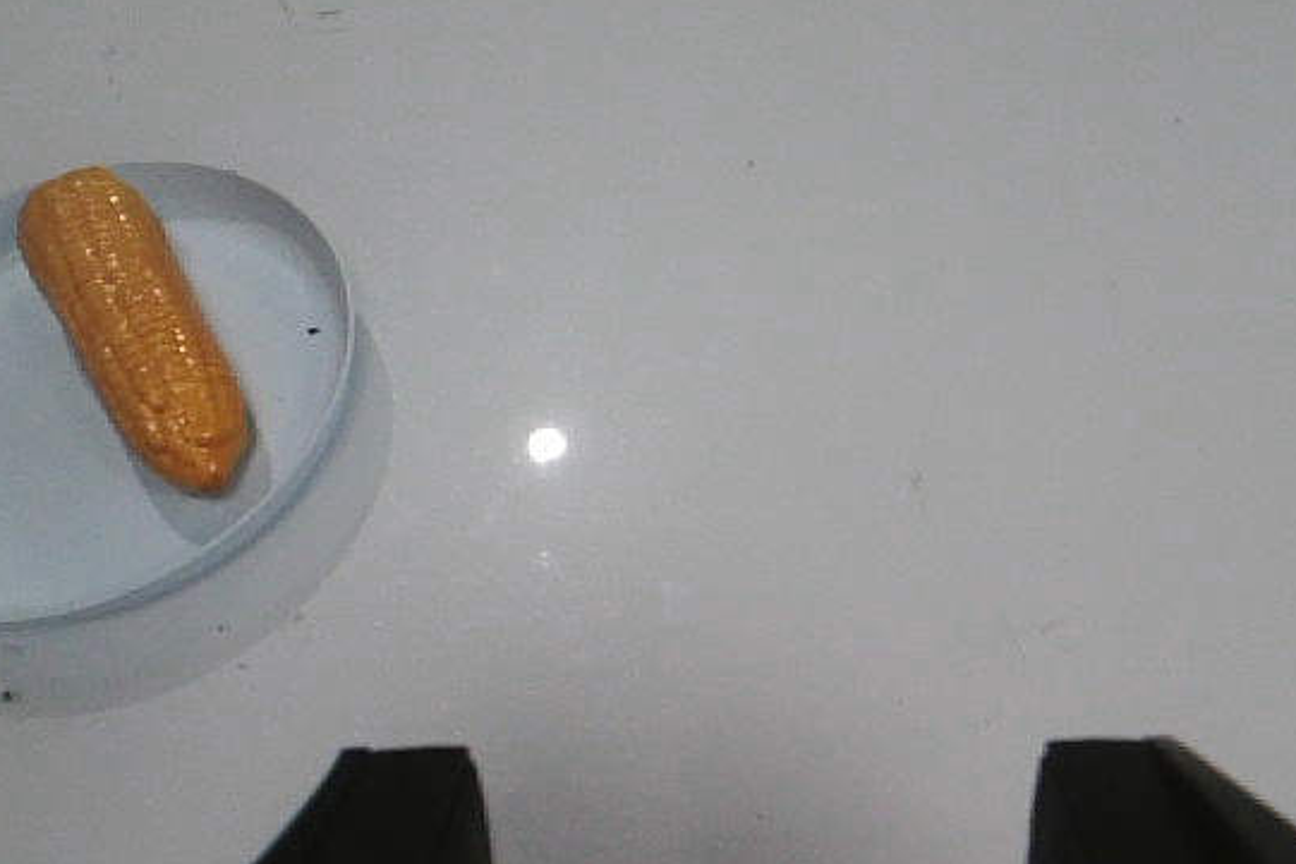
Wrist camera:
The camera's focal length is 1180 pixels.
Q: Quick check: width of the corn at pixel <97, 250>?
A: 4.0 cm
